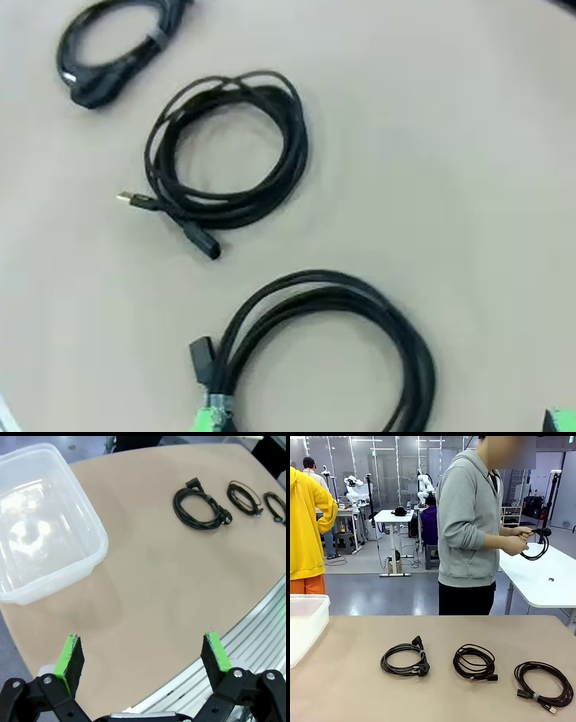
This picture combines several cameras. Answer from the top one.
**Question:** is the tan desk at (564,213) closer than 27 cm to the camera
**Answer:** no

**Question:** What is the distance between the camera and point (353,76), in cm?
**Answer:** 46.4 cm

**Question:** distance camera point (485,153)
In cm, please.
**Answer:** 40.3 cm

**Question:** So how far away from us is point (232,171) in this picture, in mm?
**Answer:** 452 mm

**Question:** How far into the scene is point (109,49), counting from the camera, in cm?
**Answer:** 56.8 cm

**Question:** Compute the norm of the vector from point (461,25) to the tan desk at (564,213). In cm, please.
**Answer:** 20.3 cm

